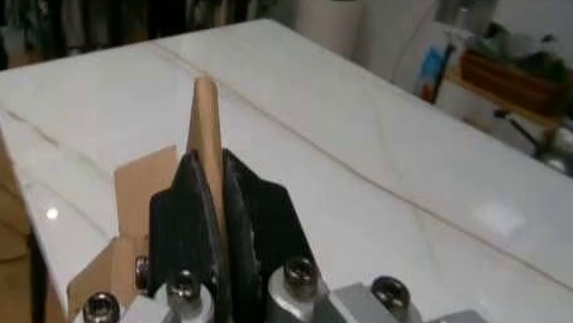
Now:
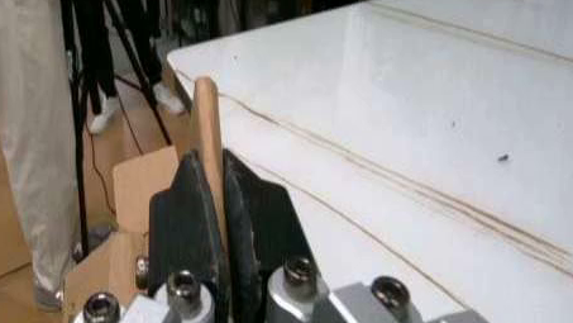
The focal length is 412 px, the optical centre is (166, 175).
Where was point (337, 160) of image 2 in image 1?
[93, 176]
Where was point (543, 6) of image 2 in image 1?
[258, 60]
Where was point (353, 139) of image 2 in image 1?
[108, 160]
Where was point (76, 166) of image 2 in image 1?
out of view
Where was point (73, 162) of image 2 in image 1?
out of view
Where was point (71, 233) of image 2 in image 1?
out of view
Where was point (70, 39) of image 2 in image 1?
out of view
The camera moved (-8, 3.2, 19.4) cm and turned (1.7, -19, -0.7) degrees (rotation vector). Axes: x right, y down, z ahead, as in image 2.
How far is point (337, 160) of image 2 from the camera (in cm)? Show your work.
In image 1: (93, 176)
Lens distortion: small
Without the rotation = (93, 176) rotated by (-1.7, 19, 0.7) degrees = (231, 188)
Parallax in x = 231 - 337 = -106 px
Pixels from centre = 231 - 166 = 65 px
Depth = (focal length × move right - pixels from centre × move ahead) / parallax = (412 × (-8) - 65 × 19.4) / (-106) = (-3296 - 1261) / (-106) = -4557 / (-106) = 43.0 cm
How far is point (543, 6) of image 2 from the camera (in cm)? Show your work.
In image 1: (258, 60)
Lens distortion: small, but non-square pixels can throw off triangulation
Depth ≈ 64.7 cm
